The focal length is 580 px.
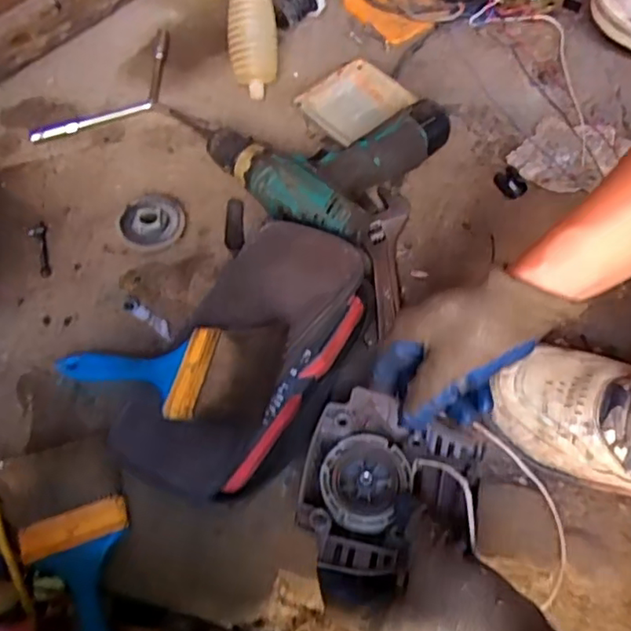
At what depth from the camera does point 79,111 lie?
2.130ft

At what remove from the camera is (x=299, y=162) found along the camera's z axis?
557 mm

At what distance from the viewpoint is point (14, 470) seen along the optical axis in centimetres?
43.3

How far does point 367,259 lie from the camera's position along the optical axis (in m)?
0.547

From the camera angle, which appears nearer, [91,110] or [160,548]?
[160,548]

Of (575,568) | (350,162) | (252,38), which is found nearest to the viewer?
(575,568)

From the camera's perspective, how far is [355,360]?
49.7cm

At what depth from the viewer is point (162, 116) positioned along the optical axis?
2.086 feet

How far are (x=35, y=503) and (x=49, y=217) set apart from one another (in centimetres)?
28.5

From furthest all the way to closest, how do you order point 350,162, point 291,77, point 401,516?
point 291,77 > point 350,162 > point 401,516

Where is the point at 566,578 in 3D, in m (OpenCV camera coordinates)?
(0.185, 0.195, 0.428)

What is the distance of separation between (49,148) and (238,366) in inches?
14.67

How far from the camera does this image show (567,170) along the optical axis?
24.88 inches

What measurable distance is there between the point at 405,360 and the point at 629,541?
0.761 feet

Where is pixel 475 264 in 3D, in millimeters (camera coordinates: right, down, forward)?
(157, -49, 565)

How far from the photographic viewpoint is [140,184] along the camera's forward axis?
1.974 feet

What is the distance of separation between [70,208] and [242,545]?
14.51 inches

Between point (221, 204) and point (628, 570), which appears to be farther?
point (221, 204)

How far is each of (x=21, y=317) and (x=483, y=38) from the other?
638 mm

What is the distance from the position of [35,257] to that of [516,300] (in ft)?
1.420

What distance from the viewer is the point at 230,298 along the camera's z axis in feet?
1.545

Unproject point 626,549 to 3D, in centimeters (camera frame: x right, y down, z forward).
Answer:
(23.8, 17.9, 44.2)

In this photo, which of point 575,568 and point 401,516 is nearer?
point 401,516
